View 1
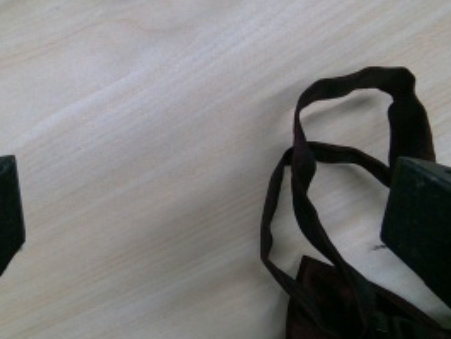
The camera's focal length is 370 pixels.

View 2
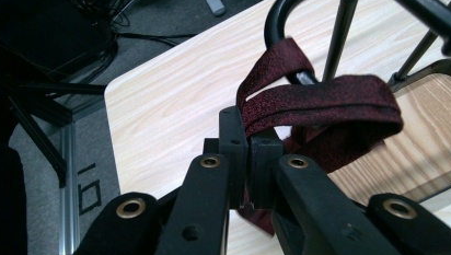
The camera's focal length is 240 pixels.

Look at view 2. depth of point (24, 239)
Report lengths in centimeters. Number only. 98.0
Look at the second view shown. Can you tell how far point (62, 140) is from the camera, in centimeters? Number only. 115.0
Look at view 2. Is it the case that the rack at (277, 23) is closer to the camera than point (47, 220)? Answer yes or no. Yes
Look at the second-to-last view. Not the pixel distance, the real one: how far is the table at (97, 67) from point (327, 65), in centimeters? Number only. 9.7
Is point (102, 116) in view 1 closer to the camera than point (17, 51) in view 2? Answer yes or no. Yes
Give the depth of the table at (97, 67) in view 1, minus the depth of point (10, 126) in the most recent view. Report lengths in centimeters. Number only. -91.7
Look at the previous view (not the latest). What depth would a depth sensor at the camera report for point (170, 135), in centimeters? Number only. 15.3
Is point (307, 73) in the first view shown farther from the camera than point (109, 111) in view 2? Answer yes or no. No
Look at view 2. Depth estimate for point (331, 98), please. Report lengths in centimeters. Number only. 8.5
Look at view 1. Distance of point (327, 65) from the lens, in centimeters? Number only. 15.7
